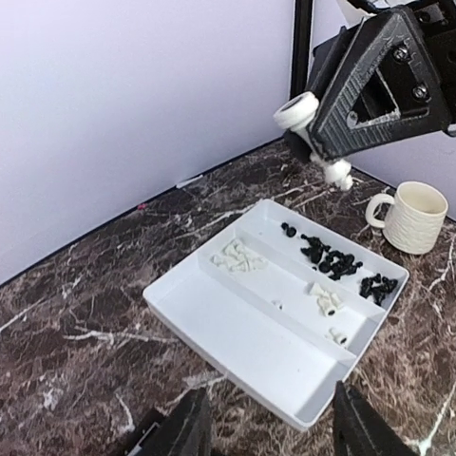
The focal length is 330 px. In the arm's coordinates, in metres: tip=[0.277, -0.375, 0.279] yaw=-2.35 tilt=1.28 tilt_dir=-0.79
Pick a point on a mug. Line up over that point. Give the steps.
Mug: pixel (412, 222)
Spot straight below the gripper: below the picture
Error right in the picture ≈ 0.233 m
Error up in the picture ≈ 0.330 m
Picture right, in the arm's axes = (cos(yaw), sin(yaw)) = (cos(-2.35), sin(-2.35)) = (-0.703, -0.711)
Picture up, in the arm's axes = (-sin(yaw), cos(yaw)) = (0.711, -0.703)
Move = error right × picture right + error up × picture up = 0.233 × (-0.703, -0.711) + 0.330 × (0.711, -0.703) = (0.071, -0.398) m
Target = tip + move = (0.277, -0.375) + (0.071, -0.398) = (0.348, -0.773) m
Distance to move = √(0.071² + (-0.398)²) = 0.404 m
Lined up before the move (within 0.02 m)? 0.404 ≥ 0.02, so no
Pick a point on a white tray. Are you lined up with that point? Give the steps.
White tray: pixel (275, 351)
Spot straight below the gripper: below the picture
Error right in the picture ≈ 0.018 m
Error up in the picture ≈ 0.155 m
Picture right, in the arm's axes = (cos(yaw), sin(yaw)) = (cos(-2.35), sin(-2.35)) = (-0.703, -0.711)
Picture up, in the arm's axes = (-sin(yaw), cos(yaw)) = (0.711, -0.703)
Move = error right × picture right + error up × picture up = 0.018 × (-0.703, -0.711) + 0.155 × (0.711, -0.703) = (0.098, -0.122) m
Target = tip + move = (0.277, -0.375) + (0.098, -0.122) = (0.375, -0.497) m
Distance to move = √(0.098² + (-0.122)²) = 0.156 m
Lined up (within 0.02 m)? 0.156 ≥ 0.02, so no
